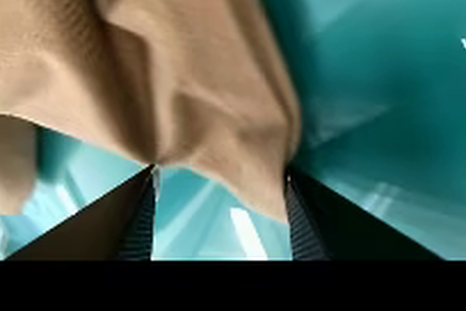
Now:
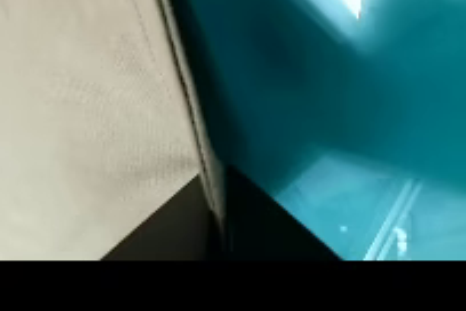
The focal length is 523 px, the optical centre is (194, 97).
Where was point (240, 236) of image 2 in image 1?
on the gripper
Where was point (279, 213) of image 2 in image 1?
on the gripper
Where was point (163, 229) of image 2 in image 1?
on the gripper
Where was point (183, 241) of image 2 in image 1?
on the gripper
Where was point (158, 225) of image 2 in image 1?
on the gripper
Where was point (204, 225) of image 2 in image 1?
on the gripper
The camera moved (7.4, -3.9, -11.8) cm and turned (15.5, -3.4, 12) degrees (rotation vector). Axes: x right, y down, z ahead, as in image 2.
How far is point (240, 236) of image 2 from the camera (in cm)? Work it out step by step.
Match in image 1: it moves with the camera, so can't triangulate
Depth ≈ 11.7 cm
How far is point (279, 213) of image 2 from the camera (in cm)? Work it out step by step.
Match in image 1: it moves with the camera, so can't triangulate
Depth ≈ 12.6 cm
